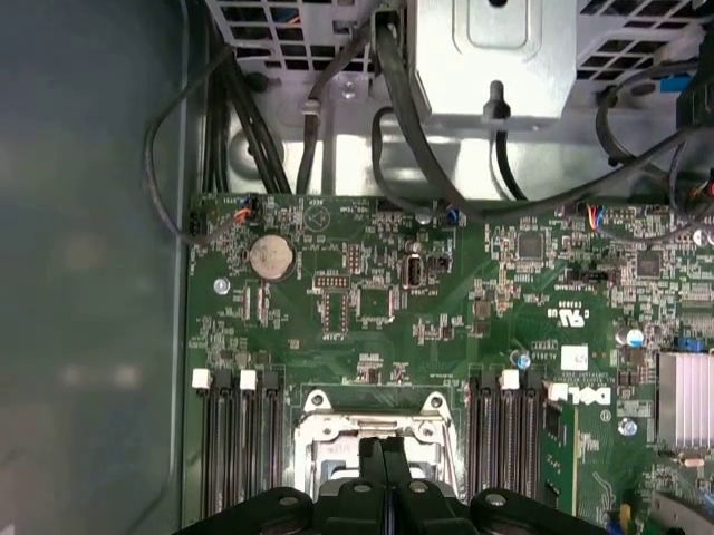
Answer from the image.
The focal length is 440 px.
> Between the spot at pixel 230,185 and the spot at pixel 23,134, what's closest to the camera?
the spot at pixel 23,134
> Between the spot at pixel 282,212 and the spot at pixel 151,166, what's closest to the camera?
the spot at pixel 151,166
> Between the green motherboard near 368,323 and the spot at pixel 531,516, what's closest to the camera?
the spot at pixel 531,516
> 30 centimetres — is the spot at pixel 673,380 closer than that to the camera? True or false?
true
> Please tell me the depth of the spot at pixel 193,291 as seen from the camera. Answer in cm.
approx. 21.0 centimetres
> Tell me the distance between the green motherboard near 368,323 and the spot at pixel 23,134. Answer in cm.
approx. 14.8 centimetres
